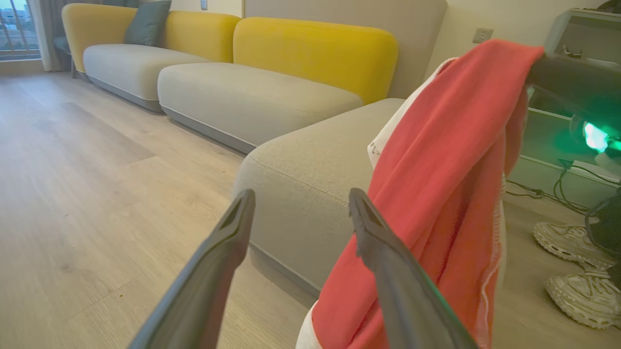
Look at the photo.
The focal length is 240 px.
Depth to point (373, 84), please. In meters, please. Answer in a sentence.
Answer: Relative to the camera, point (373, 84) sits at a depth of 1.341 meters.
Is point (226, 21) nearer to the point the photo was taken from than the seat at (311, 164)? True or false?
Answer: false
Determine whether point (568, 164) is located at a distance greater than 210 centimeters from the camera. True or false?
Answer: false
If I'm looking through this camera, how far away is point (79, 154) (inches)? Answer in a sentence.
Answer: The camera is separated from point (79, 154) by 42.4 inches.
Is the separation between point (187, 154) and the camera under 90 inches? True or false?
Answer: true
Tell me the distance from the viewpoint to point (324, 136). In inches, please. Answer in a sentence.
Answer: The z-distance from the camera to point (324, 136) is 25.6 inches.
